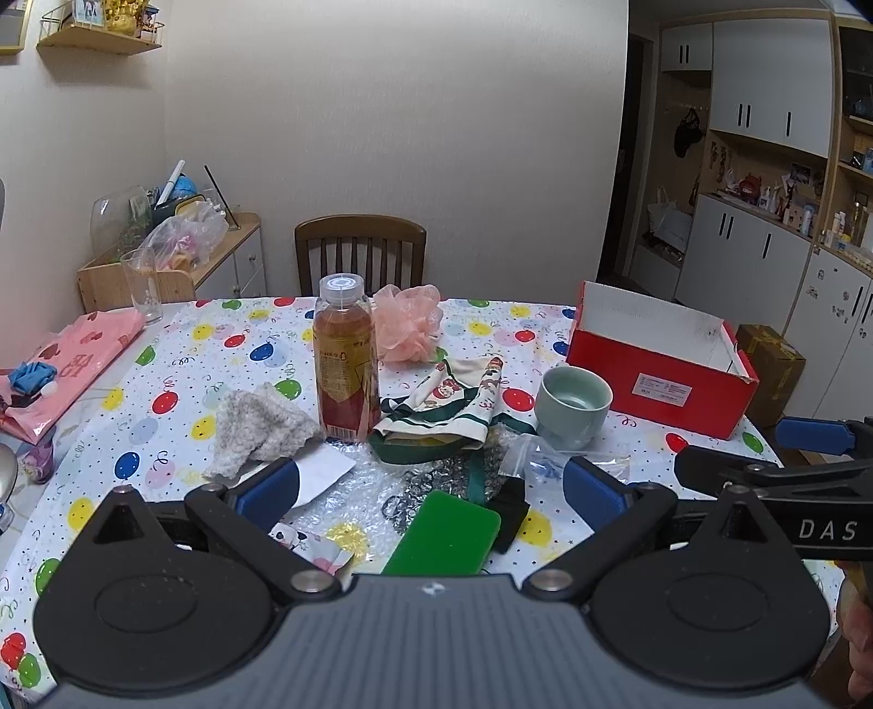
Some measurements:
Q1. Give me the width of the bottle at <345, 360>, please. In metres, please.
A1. 0.063 metres.

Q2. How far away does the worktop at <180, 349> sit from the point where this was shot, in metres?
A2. 0.603 metres.

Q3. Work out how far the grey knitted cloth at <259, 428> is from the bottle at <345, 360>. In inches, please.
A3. 4.9 inches.

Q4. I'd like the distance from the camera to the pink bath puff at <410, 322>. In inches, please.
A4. 22.3 inches.

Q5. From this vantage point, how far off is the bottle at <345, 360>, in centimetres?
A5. 40.0 centimetres.

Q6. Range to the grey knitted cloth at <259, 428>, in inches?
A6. 16.2 inches.

